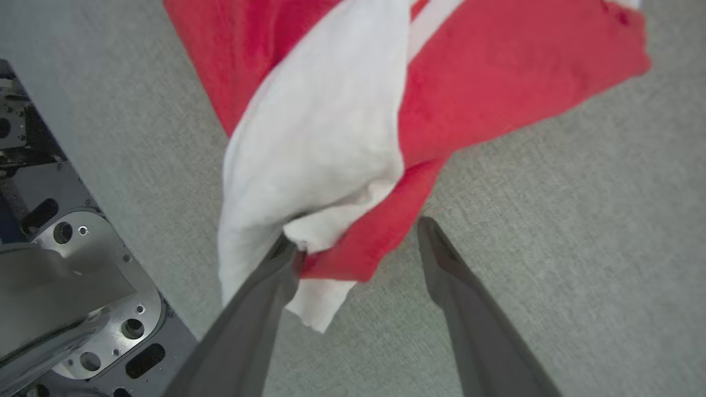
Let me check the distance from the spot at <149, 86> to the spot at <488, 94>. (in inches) About 5.4 inches.
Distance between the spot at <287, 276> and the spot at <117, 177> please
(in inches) About 3.9 inches.
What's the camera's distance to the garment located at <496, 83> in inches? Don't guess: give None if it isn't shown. About 3.8 inches.
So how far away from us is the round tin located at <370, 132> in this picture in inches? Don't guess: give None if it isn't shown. None
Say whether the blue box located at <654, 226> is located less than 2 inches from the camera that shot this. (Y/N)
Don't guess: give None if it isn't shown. None
